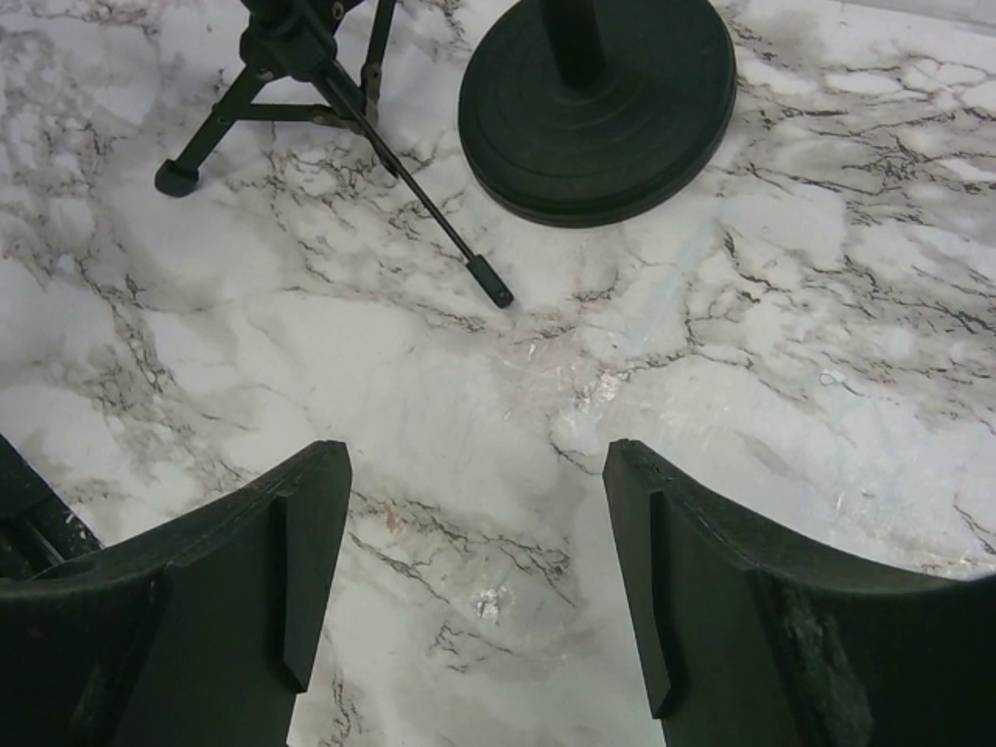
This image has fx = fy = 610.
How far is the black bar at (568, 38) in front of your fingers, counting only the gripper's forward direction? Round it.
14 cm

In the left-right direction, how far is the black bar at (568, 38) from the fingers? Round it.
right: 3 cm

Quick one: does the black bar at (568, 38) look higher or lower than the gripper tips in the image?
higher

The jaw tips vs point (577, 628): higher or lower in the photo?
higher

